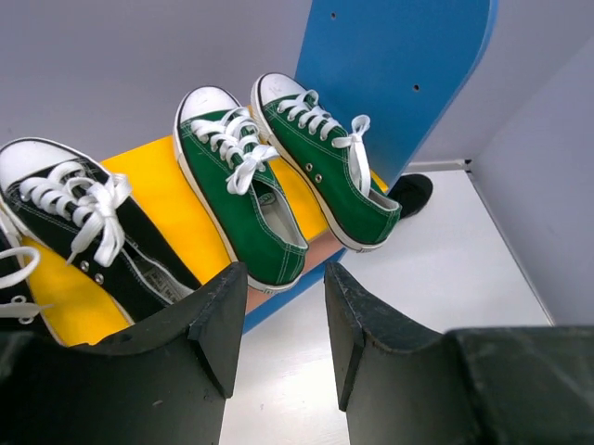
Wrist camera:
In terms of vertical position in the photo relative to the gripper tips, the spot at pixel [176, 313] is further down.
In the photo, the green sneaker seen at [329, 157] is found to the right of the gripper.
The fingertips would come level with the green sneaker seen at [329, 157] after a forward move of 21.6 cm.
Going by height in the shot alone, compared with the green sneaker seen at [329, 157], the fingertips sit lower.
